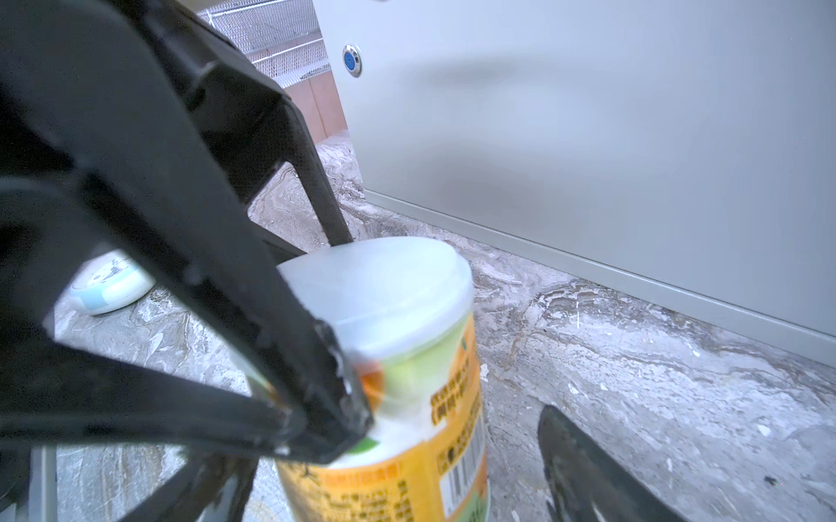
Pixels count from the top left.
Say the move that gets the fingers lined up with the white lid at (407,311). Jog 0.3 centimetres right and 4.7 centimetres up.
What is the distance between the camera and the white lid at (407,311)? Somewhere near 6.7 centimetres.
